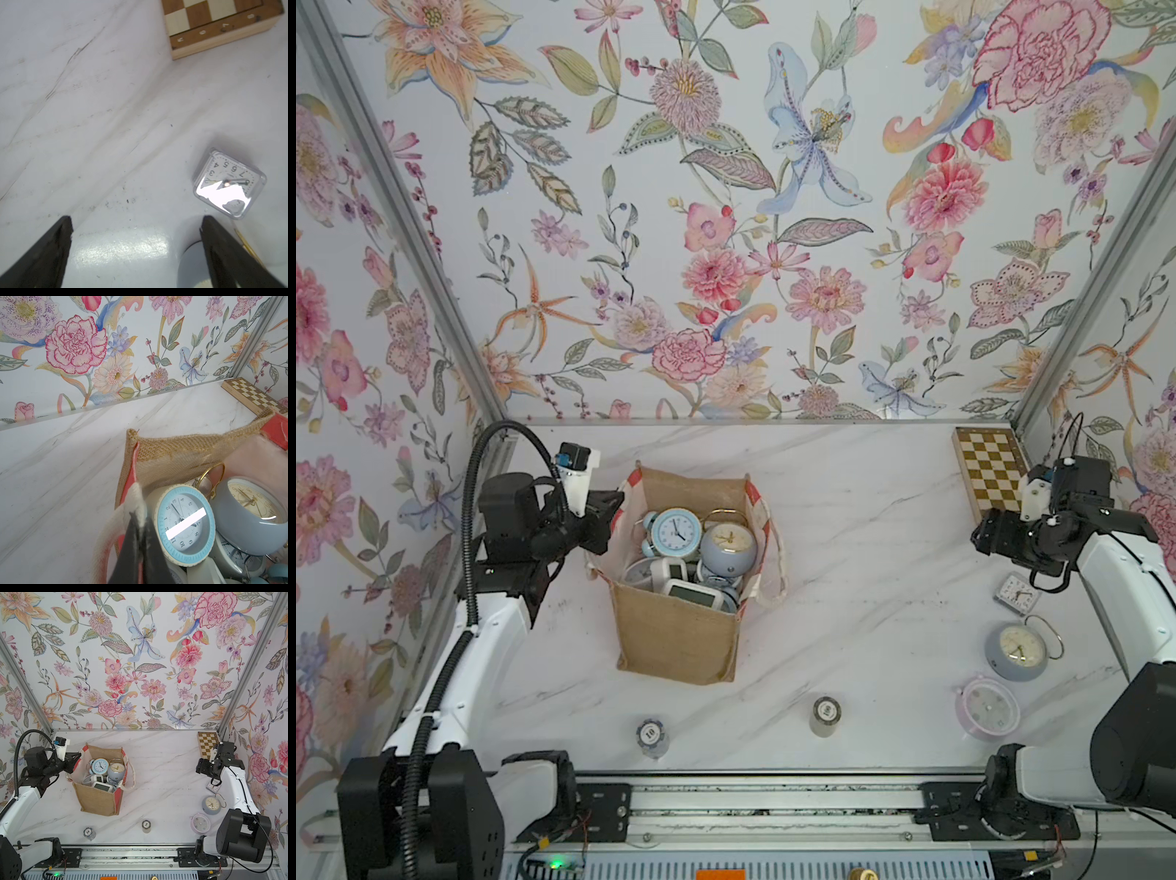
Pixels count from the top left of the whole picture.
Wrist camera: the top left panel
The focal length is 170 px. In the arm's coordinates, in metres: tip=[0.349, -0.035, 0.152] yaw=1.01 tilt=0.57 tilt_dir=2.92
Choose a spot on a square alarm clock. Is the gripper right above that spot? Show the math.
Square alarm clock: pixel (229, 183)
Going straight down, the gripper lands at: (157, 178)
Error right in the image ≈ 0.082 m
Error up in the image ≈ 0.004 m
Image right, in the arm's axes = (cos(yaw), sin(yaw)) = (cos(1.01), sin(1.01)) = (0.532, 0.847)
Image up, in the arm's axes = (-sin(yaw), cos(yaw)) = (-0.847, 0.532)
Move = error right × image right + error up × image up = 0.082 × (0.532, 0.847) + 0.004 × (-0.847, 0.532) = (0.040, 0.072) m
Goal = tip + move = (0.349, -0.035) + (0.040, 0.072) = (0.389, 0.037) m
Distance to move = √(0.040² + 0.072²) = 0.082 m
Lined up (within 0.02 m)? 0.082 ≥ 0.02, so no
